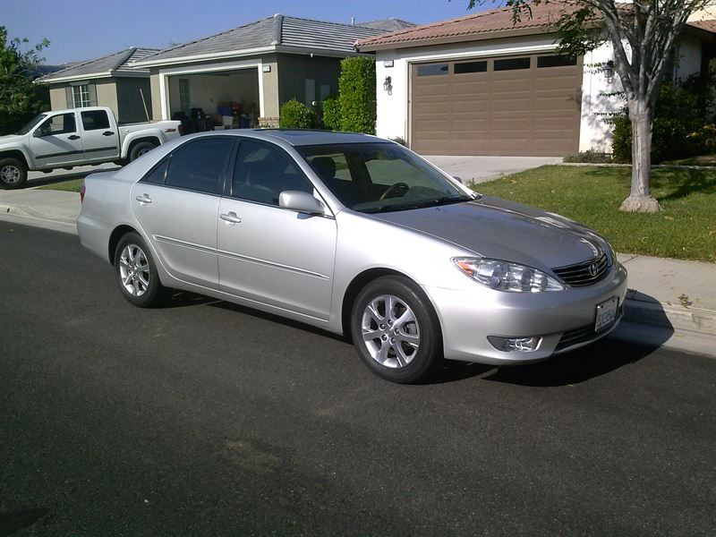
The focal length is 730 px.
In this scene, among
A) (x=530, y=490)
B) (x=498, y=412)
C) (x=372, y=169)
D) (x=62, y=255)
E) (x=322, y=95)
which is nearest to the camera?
(x=530, y=490)

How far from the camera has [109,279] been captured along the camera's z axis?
803 centimetres

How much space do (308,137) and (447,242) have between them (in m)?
1.85

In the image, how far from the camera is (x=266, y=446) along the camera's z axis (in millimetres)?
3979

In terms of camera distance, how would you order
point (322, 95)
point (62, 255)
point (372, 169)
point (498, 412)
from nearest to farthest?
point (498, 412), point (372, 169), point (62, 255), point (322, 95)

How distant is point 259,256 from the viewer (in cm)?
549

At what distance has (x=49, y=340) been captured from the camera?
19.3ft

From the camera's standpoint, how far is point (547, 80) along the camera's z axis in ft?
56.7

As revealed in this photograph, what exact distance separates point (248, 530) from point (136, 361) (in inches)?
99.7

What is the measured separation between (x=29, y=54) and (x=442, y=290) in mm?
26812

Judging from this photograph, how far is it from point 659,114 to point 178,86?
19.8 meters

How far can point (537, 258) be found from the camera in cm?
461

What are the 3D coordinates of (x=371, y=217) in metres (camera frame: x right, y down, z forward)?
(0.09, -0.35, 5.00)

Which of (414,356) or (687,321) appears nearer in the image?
(414,356)

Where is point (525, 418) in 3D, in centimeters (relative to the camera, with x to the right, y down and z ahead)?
(99, 89, 434)

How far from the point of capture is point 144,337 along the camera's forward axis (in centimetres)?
593

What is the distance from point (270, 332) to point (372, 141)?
1819mm

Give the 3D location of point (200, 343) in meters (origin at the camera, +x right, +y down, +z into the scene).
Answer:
(-1.24, 0.59, 5.79)

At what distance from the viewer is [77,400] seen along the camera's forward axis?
4.62 metres

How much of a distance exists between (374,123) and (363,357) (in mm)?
17002

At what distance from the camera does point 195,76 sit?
30172 millimetres

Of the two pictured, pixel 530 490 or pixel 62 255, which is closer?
pixel 530 490
